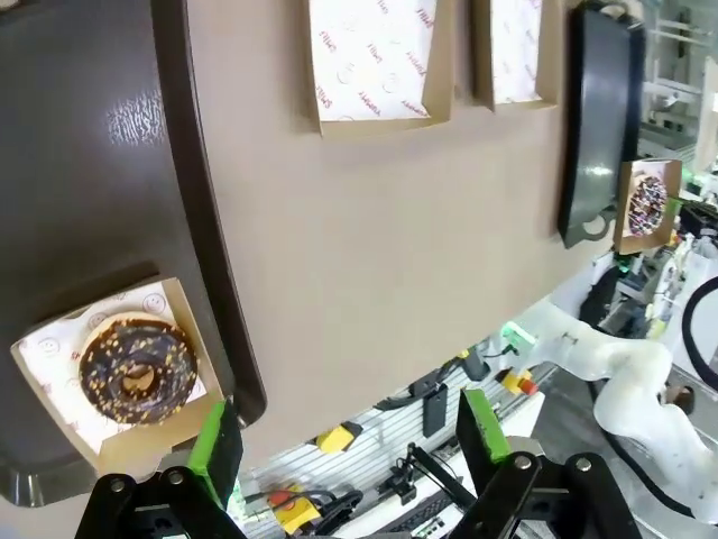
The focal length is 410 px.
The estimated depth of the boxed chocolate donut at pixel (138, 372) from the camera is 25.5 cm.
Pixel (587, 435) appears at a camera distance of 312.7 cm.
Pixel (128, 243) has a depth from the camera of 24.8 cm.
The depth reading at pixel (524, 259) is 55.7 cm.
